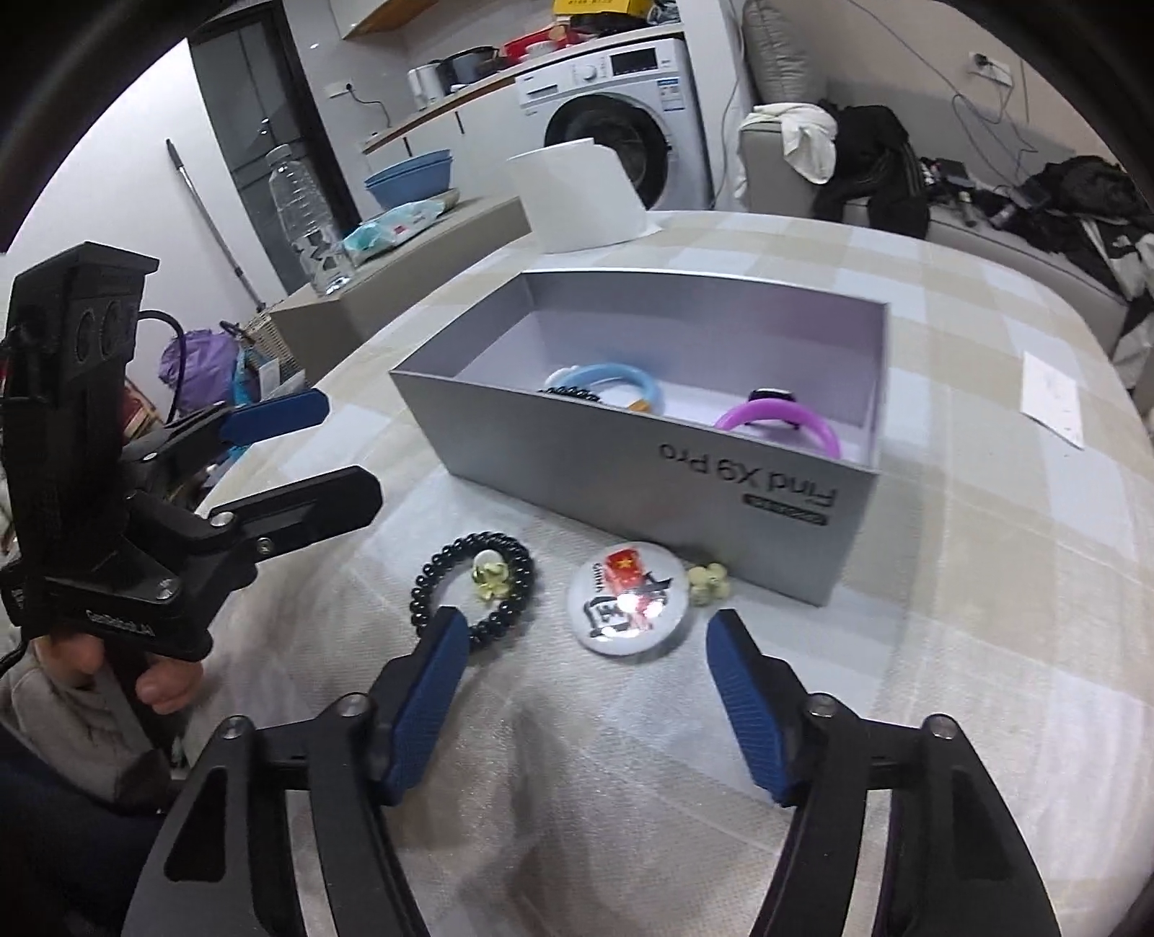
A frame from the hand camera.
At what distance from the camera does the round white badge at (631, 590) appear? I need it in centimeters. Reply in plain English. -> Looking through the camera, the round white badge at (631, 590) is about 14.3 cm away.
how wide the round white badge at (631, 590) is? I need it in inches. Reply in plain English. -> The round white badge at (631, 590) measures 1.6 in across.
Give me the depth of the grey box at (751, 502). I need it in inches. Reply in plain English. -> Along the camera's viewing axis, the grey box at (751, 502) is 4.4 in out.
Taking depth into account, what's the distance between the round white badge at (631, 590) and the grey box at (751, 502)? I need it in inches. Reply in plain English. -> The direct distance between the round white badge at (631, 590) and the grey box at (751, 502) works out to 2.0 in.
